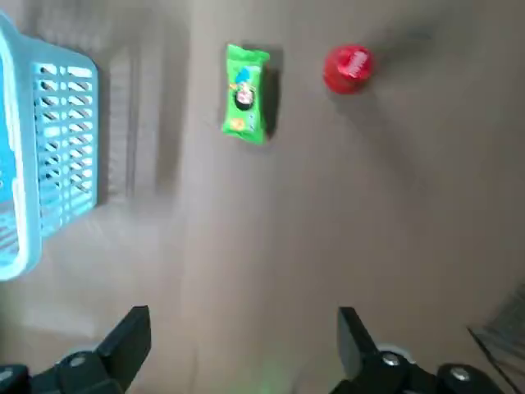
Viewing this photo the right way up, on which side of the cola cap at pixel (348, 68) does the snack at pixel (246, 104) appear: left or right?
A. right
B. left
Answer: B
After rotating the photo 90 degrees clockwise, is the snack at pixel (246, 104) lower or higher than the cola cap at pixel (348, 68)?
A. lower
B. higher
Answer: B
